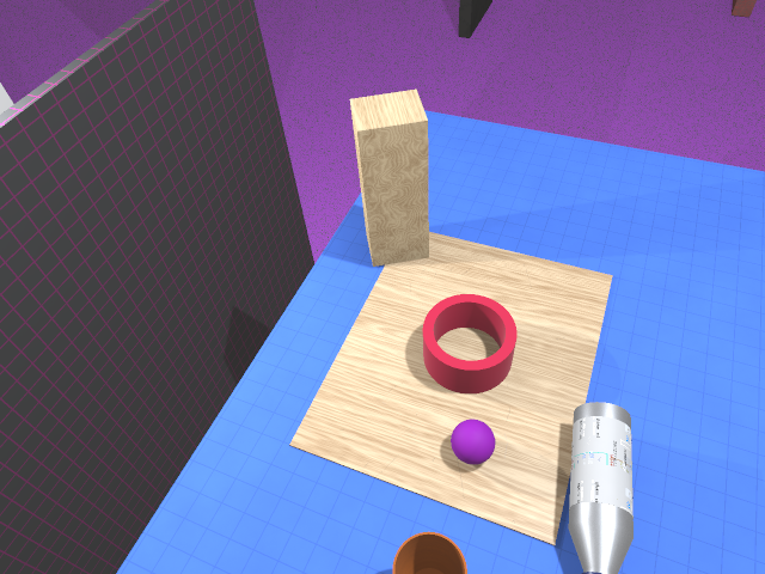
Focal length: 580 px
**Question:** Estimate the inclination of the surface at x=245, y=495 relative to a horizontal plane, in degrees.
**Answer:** 0

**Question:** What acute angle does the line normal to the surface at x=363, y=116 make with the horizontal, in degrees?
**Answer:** 90

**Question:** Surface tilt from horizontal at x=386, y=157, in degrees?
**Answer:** 90

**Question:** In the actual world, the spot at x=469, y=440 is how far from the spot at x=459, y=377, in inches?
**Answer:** 2.9

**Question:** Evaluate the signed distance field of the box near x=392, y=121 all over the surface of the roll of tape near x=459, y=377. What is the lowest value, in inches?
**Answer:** 4.1

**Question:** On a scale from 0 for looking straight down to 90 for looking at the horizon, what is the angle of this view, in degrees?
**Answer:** 40

